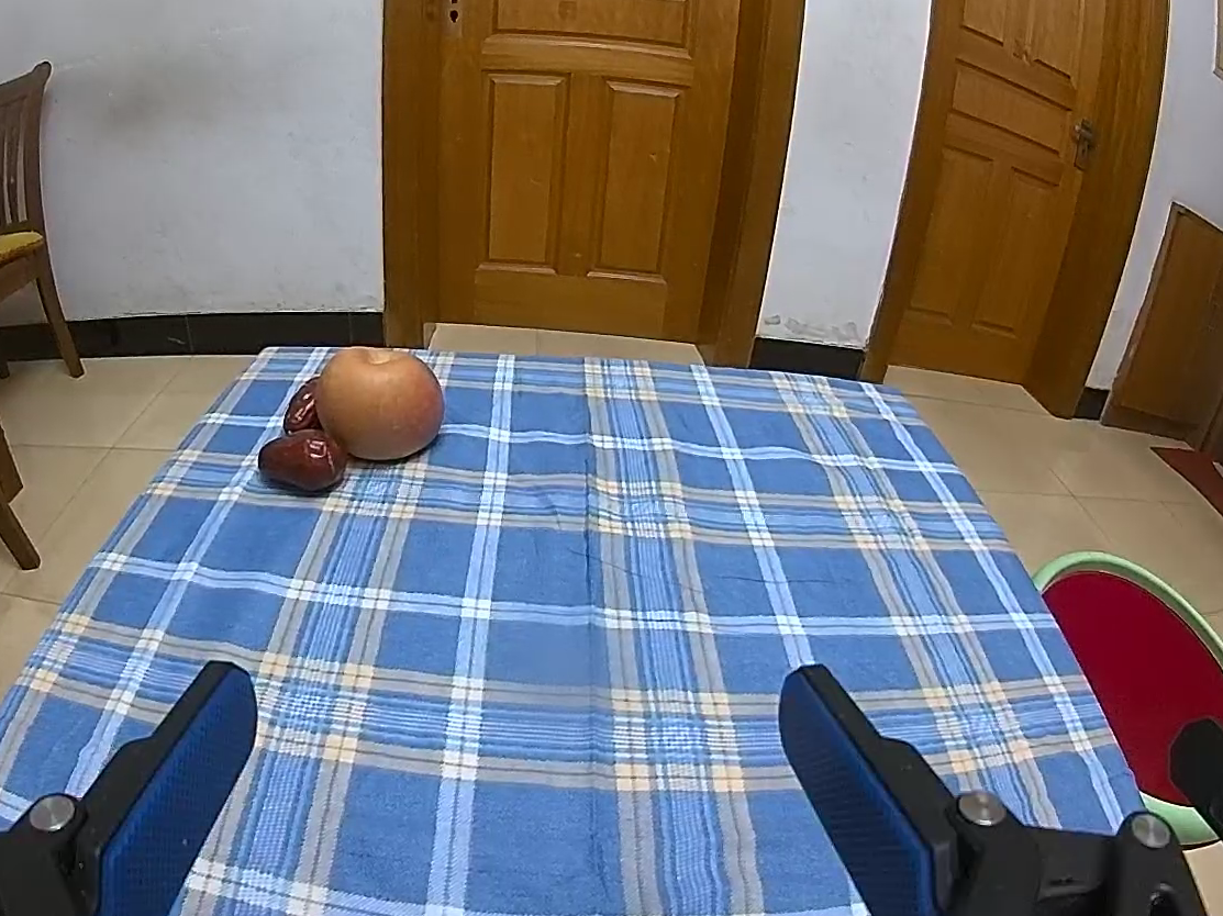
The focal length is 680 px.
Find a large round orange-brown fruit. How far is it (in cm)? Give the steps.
Pixel: (381, 401)
Edge pixels: (316, 397), (443, 412)
Apparent size = √((443 − 316)² + (412 − 397)²) = 128 px
Actual size ≈ 7.6 cm
Depth = focal length × actual size / apparent size = 680 × 7.6 / 128 = 40.4 cm
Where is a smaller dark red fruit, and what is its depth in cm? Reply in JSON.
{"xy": [309, 460], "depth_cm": 36.4}
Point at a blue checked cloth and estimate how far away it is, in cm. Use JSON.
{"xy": [517, 906], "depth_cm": 19.4}
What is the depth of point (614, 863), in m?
0.209
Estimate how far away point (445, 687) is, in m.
0.272
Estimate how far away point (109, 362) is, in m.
1.744
